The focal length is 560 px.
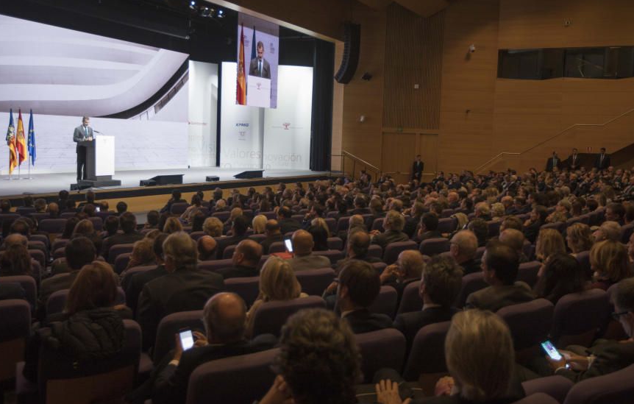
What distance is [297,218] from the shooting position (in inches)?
303

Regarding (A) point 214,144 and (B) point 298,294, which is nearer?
(B) point 298,294

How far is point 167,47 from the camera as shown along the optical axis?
16.5 metres

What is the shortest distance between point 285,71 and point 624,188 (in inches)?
493

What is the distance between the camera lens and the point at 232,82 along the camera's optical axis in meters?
19.6

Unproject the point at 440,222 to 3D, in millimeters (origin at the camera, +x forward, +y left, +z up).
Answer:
(7142, -1578, -262)

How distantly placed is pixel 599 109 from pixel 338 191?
1144cm

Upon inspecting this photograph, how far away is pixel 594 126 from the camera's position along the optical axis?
57.0ft

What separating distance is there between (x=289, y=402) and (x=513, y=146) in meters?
18.4

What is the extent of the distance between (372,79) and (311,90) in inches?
88.1

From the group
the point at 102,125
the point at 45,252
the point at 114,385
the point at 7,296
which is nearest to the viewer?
the point at 114,385

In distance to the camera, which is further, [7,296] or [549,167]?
[549,167]

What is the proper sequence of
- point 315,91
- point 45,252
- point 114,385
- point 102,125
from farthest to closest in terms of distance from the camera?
point 315,91
point 102,125
point 45,252
point 114,385

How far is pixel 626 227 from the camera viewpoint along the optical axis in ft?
18.9

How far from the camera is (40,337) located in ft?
8.51

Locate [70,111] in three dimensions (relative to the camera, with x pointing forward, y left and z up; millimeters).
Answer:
(14227, 6112, 2243)

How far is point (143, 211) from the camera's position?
1269 cm

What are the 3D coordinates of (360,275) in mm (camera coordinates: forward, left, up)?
(2620, -200, -342)

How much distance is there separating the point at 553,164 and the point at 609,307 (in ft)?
50.0

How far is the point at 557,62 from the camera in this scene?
18.1 m

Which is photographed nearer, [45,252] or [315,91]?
[45,252]

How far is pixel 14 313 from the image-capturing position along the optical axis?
3.04 metres

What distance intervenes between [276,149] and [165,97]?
5.12 metres
